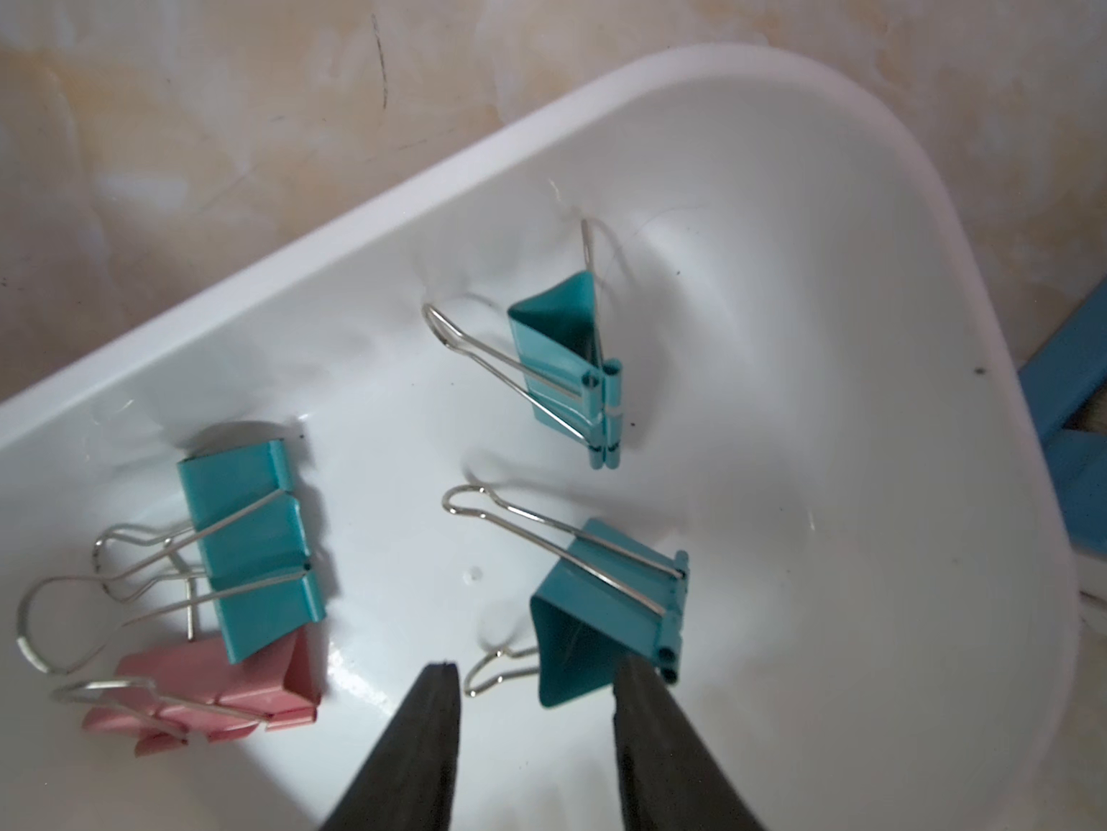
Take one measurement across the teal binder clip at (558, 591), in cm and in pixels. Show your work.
True span: about 5.4 cm
Endpoints: (547, 707), (566, 523)
Apparent span = sqrt((566 - 547)^2 + (707 - 523)^2) = 185 px
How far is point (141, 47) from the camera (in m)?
0.135
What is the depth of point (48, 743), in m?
0.125
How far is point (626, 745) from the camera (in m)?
0.079
